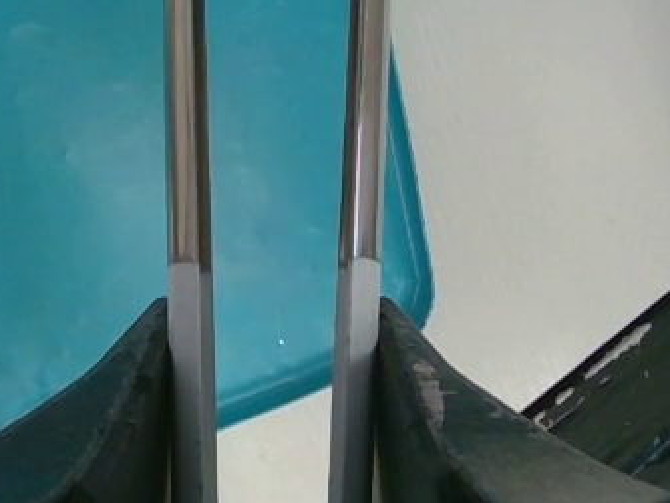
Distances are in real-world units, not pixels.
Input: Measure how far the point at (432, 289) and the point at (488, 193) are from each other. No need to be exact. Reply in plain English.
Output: About 2 inches, straight-line.
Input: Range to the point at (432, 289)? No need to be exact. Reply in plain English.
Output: About 14 inches from the camera.
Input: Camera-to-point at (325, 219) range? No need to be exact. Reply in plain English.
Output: It's 13 inches away.
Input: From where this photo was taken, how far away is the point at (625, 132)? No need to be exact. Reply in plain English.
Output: 16 inches.
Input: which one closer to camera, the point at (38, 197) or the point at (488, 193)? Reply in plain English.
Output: Should be the point at (38, 197).
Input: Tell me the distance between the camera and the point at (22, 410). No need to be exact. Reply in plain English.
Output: Around 11 inches.
